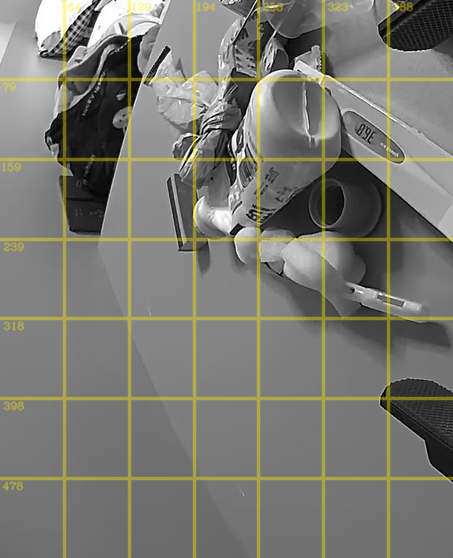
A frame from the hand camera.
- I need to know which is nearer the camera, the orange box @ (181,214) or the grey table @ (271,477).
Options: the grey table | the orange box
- the grey table
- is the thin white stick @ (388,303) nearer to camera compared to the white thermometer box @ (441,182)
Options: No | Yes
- No
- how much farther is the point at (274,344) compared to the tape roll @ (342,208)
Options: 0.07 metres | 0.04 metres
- 0.07 metres
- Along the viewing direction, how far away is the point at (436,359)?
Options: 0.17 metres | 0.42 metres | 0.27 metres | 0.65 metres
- 0.17 metres
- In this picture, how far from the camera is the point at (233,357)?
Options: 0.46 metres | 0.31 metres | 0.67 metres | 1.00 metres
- 0.31 metres
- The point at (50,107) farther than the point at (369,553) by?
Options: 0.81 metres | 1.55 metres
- 0.81 metres
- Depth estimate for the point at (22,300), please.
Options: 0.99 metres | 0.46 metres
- 0.46 metres
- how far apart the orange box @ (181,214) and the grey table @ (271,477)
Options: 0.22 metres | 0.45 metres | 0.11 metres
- 0.22 metres
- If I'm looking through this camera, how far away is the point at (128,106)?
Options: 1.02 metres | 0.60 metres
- 0.60 metres
